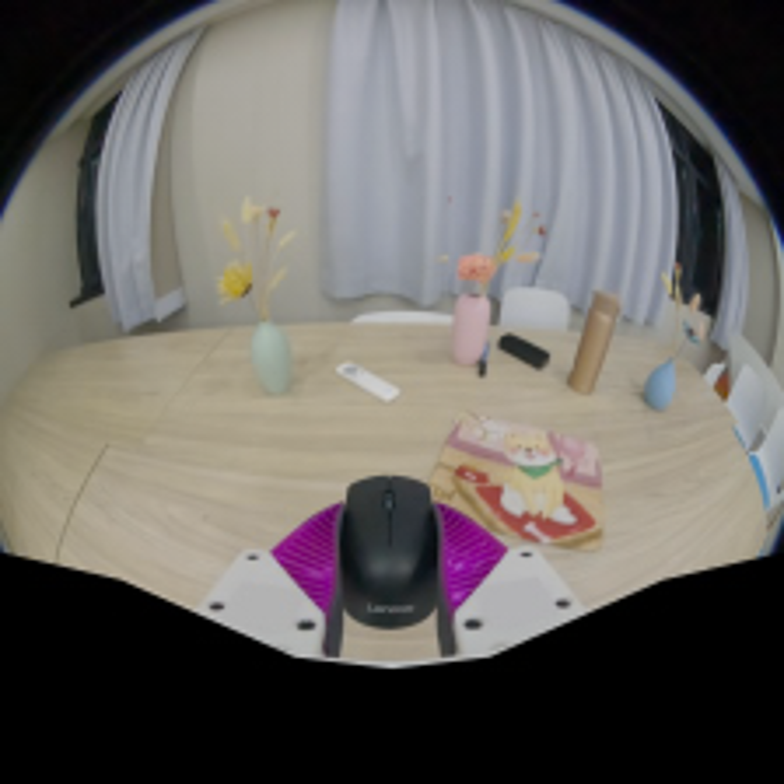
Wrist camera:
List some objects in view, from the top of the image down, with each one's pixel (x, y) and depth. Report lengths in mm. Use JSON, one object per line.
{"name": "yellow flower", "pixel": [236, 281], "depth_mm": 396}
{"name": "white chair", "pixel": [530, 306], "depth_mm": 1113}
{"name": "brown bottle", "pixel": [603, 313], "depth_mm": 455}
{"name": "pink vase", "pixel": [470, 334], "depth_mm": 578}
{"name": "green vase", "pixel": [271, 351], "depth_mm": 470}
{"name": "white remote control", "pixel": [351, 372], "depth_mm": 583}
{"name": "dog print mouse pad", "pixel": [537, 484], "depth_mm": 377}

